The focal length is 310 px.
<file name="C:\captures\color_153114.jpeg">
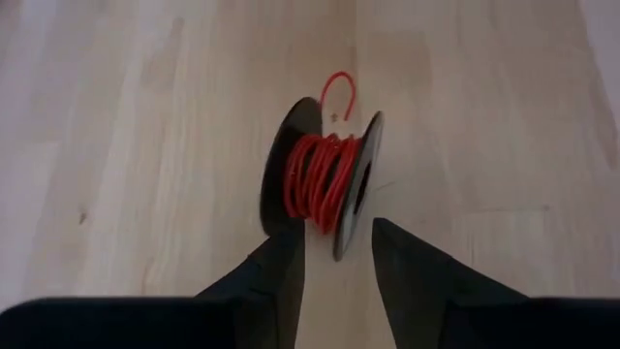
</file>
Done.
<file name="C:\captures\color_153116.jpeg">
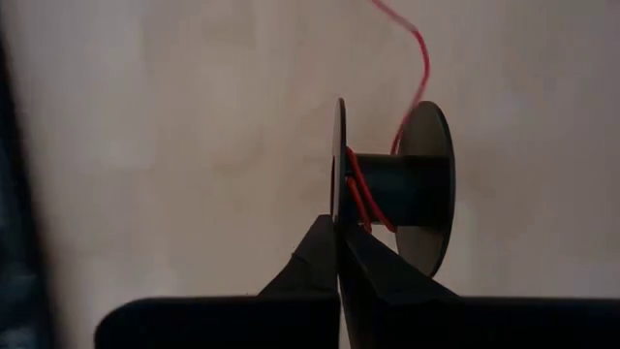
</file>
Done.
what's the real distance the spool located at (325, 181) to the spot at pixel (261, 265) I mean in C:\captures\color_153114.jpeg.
Roughly 6.8 centimetres.

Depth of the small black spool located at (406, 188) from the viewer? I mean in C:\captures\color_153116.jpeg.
Close to 11.6 centimetres.

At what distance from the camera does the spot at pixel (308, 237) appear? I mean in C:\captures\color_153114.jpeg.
Looks like 17.6 centimetres.

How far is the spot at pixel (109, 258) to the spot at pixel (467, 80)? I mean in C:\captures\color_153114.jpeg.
Roughly 24.4 centimetres.

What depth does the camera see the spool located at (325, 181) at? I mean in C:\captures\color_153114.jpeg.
The depth is 13.3 centimetres.

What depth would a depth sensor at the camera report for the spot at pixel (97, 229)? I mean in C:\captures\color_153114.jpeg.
About 20.2 centimetres.

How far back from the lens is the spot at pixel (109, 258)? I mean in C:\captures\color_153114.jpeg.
It's 19.5 centimetres away.

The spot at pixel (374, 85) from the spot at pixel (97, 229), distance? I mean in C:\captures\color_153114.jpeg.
20.1 centimetres

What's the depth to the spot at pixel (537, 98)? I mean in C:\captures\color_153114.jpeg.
17.5 centimetres or so.

